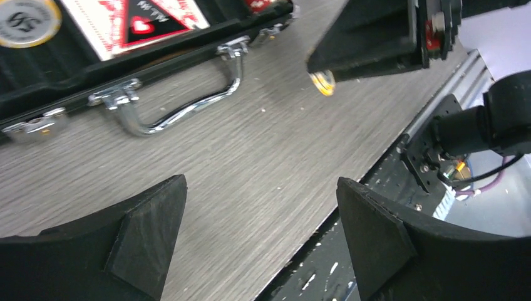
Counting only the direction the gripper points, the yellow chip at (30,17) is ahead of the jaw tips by 0.084 metres.
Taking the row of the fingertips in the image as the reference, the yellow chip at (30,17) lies above it.
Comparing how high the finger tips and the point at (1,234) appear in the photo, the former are higher.
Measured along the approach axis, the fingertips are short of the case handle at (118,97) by 0.058 metres.
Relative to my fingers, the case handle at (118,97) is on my left.
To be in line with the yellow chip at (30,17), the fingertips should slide 0.138 metres to the left.
